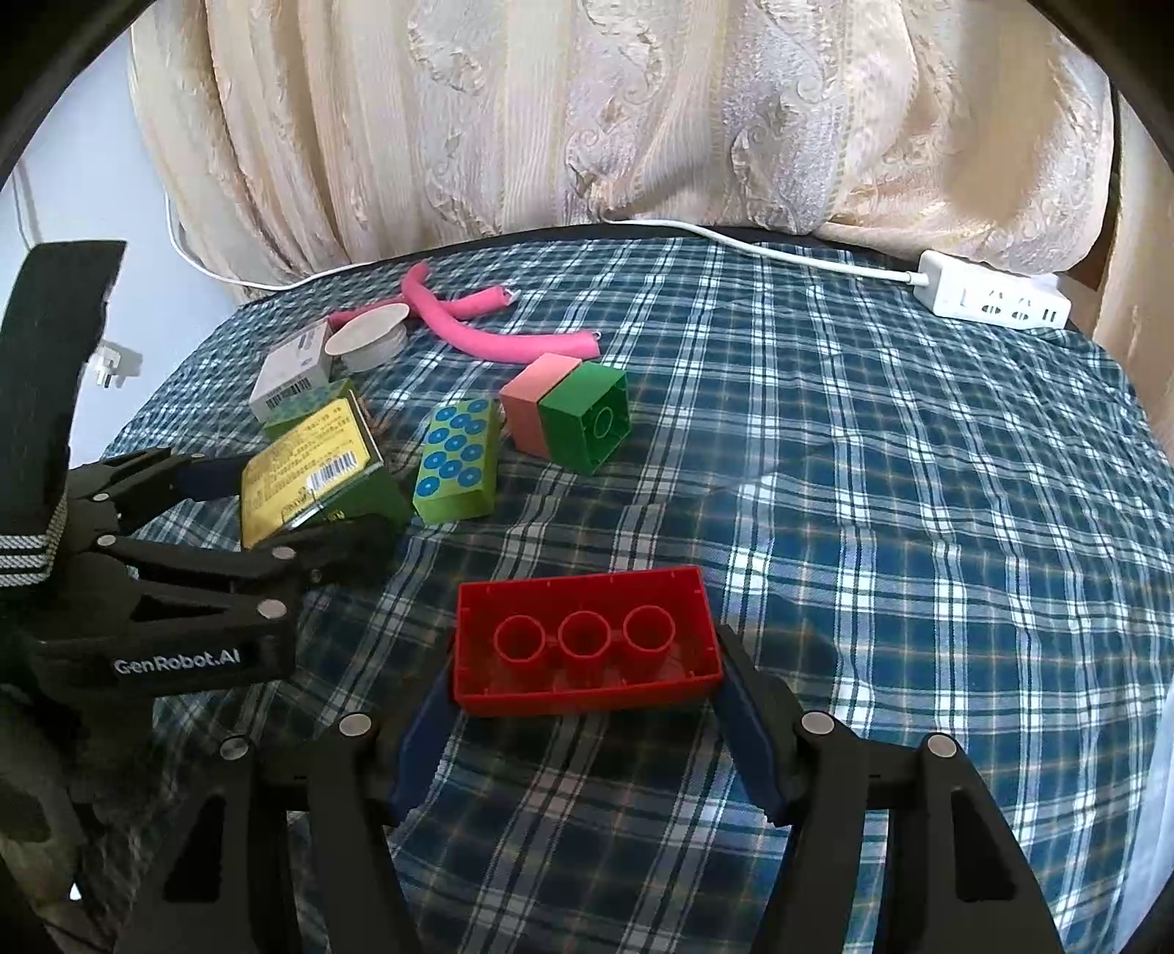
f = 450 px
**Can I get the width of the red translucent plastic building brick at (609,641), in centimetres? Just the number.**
3.4

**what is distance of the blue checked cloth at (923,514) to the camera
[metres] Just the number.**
0.140

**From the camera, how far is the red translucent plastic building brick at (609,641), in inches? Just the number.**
4.1

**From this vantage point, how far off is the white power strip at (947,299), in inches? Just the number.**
8.8

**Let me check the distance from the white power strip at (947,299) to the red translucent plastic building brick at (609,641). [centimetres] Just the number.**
33.9

